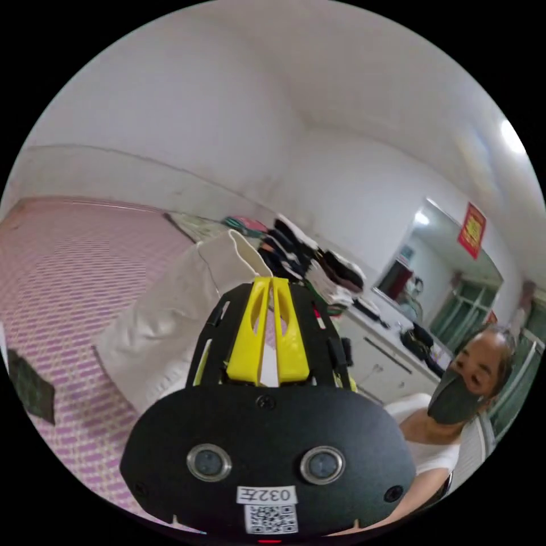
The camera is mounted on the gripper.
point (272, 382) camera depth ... 0.47 metres.
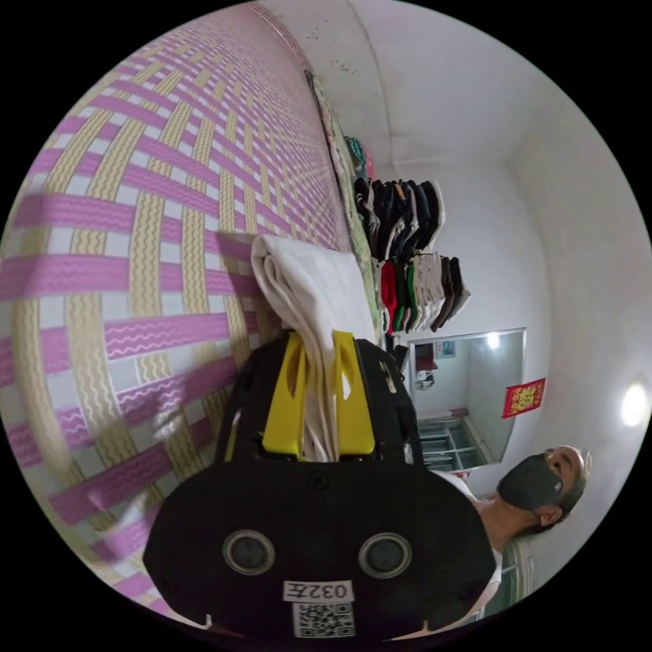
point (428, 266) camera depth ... 0.72 metres.
